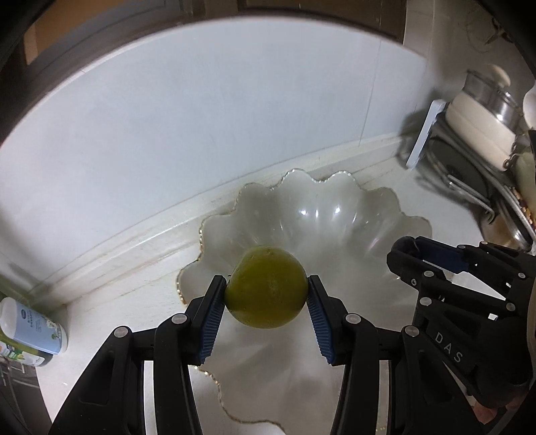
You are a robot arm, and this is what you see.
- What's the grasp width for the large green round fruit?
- 38 mm
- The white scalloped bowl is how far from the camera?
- 253 mm
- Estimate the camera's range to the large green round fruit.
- 91 mm
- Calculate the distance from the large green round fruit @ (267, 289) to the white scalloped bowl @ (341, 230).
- 191 mm
